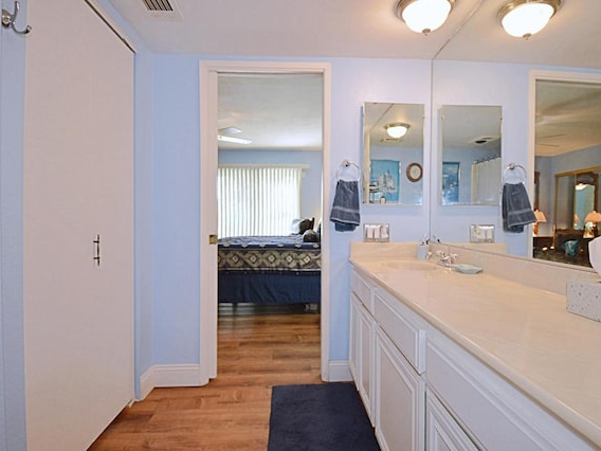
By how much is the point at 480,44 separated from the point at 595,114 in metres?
0.99

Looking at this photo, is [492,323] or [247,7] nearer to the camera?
[492,323]

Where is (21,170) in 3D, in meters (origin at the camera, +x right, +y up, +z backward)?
(-0.99, 0.19, -1.18)

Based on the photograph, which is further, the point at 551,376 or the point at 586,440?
the point at 551,376

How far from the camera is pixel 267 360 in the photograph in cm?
259

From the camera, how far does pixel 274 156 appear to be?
6.82 meters

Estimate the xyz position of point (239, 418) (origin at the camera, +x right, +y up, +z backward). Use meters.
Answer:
(-0.35, -1.11, -1.86)

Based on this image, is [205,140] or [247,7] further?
[205,140]

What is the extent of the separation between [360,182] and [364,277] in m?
0.74

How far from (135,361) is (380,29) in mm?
2495

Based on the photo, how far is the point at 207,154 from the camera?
88.6 inches

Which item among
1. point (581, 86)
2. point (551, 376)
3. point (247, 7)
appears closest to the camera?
point (551, 376)

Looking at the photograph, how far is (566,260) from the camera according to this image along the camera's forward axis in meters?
1.12

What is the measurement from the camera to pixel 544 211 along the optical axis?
1.19 meters

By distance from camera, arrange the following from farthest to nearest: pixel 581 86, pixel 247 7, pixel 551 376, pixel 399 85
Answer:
1. pixel 399 85
2. pixel 247 7
3. pixel 581 86
4. pixel 551 376

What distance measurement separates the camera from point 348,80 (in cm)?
222

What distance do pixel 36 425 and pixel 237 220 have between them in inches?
223

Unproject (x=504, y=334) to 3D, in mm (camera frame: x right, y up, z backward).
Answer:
(485, -258, -748)

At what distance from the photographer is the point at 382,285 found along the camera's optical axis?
139 cm

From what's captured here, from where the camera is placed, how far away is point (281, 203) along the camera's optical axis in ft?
22.5

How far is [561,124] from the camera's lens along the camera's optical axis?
112 centimetres

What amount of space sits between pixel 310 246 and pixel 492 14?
8.95 feet

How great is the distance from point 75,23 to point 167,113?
79 cm
